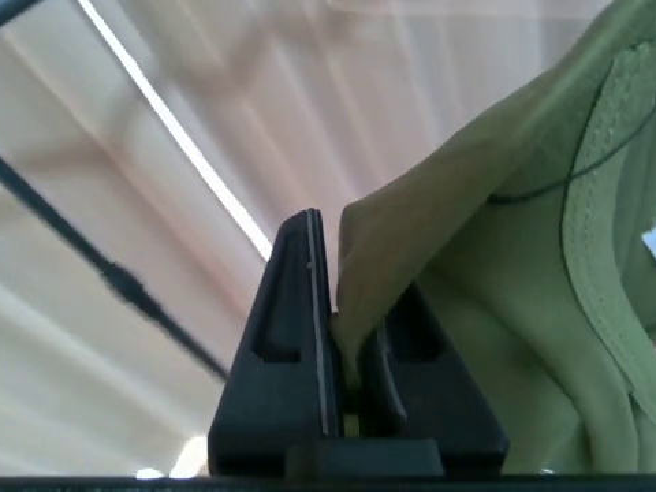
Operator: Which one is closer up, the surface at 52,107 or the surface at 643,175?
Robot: That would be the surface at 643,175.
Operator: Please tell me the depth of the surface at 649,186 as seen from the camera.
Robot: Close to 12 cm.
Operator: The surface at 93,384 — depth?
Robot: Depth: 98 cm.
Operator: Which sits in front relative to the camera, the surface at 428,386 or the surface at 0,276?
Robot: The surface at 428,386 is closer.
